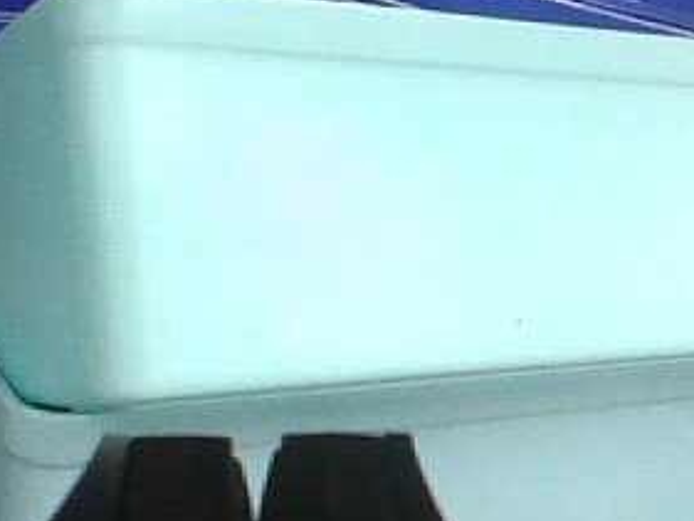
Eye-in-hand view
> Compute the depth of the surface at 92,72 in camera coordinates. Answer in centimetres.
29.3
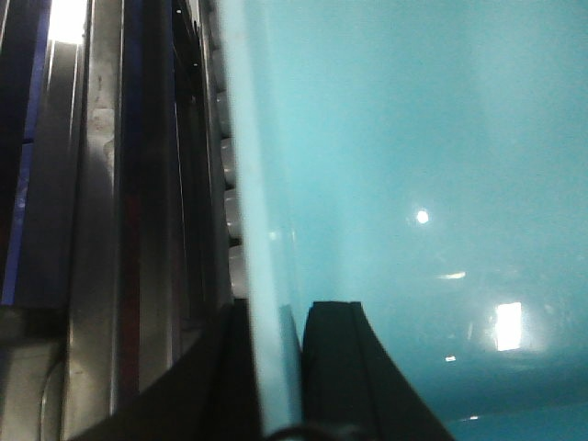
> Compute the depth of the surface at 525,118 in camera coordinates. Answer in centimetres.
19.9
